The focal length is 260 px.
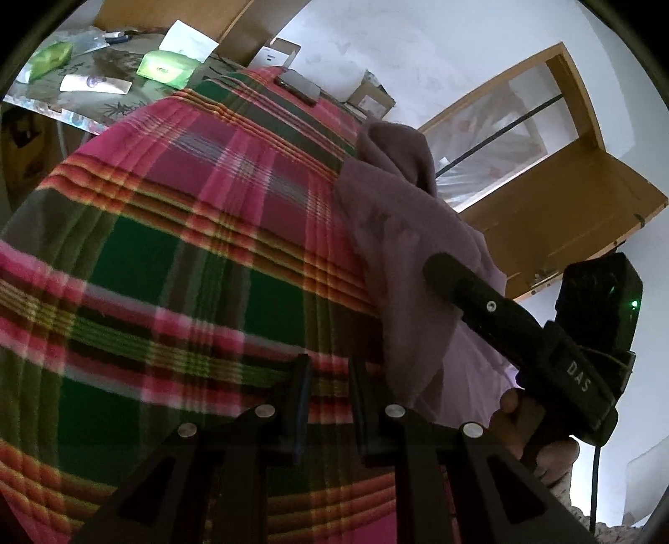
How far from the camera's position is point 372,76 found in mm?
957

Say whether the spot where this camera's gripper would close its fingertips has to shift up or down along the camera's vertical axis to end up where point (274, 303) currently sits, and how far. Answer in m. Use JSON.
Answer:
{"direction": "up", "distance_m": 0.030}

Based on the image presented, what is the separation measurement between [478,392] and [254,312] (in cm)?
29.9

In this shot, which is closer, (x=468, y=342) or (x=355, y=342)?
(x=355, y=342)

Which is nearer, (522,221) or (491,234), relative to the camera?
(522,221)

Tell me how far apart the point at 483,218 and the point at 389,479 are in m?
1.90

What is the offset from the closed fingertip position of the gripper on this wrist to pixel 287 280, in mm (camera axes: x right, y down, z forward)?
(-26, -42, 17)

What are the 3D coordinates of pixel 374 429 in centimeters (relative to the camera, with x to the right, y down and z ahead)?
(1.4, 4.4, 7.5)

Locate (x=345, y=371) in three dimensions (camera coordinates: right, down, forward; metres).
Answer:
(0.008, 0.047, 0.149)

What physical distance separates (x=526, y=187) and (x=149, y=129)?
205.8 centimetres

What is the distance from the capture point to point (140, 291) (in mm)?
87

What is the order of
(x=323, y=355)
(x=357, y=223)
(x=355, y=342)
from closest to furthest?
(x=323, y=355) < (x=355, y=342) < (x=357, y=223)

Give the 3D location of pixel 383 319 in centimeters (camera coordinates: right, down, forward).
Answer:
(3.6, 1.8, 18.1)

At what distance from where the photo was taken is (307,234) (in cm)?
17.8

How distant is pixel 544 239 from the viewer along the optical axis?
103.9 cm

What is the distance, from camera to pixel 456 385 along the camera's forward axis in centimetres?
24.0

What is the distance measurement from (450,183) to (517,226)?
25.78 inches

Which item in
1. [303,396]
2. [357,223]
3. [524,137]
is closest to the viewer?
[303,396]

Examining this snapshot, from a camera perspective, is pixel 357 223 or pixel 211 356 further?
pixel 357 223

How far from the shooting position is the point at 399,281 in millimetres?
165

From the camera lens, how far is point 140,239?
0.09 metres

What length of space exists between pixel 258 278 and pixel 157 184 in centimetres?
8.1

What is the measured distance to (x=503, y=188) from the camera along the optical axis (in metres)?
1.54

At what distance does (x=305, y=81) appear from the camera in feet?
1.17

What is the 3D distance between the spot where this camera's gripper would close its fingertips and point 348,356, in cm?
2.8

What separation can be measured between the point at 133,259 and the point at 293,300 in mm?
89

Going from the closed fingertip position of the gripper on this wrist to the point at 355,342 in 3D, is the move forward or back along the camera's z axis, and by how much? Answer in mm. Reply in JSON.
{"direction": "forward", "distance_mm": 35}
